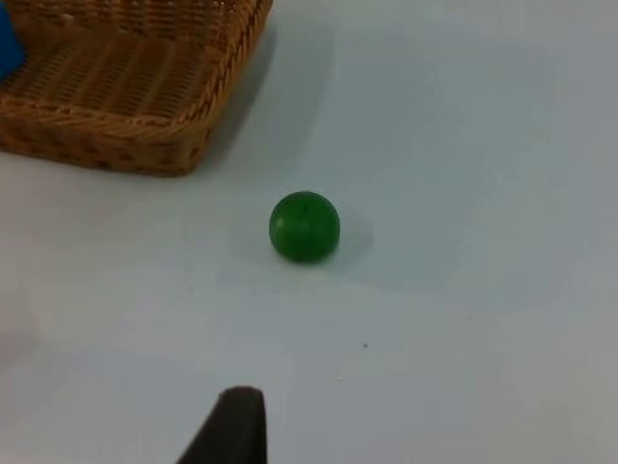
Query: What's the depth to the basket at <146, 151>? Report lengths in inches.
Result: 19.8 in.
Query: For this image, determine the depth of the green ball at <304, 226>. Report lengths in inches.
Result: 18.0 in.
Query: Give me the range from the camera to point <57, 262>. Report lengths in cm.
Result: 48.9 cm.
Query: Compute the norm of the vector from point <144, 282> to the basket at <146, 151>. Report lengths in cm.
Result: 8.7 cm.
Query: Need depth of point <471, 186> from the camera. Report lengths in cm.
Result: 51.3 cm.
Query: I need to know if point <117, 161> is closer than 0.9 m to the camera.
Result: Yes.
